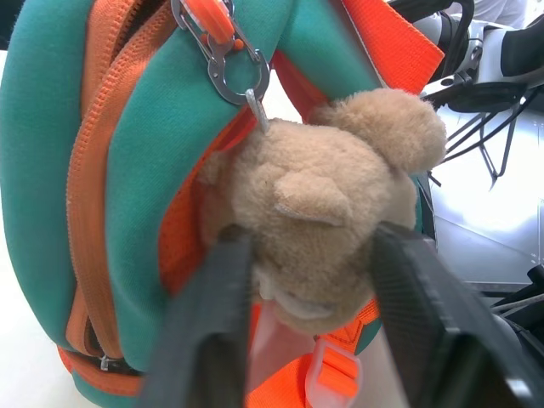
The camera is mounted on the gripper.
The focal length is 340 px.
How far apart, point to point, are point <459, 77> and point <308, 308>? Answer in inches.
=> 12.7
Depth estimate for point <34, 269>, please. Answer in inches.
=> 3.9
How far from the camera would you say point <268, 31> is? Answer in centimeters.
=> 8.4
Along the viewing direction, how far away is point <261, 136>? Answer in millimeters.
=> 94
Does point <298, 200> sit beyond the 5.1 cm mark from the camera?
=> yes
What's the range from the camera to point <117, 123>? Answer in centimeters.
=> 8.0
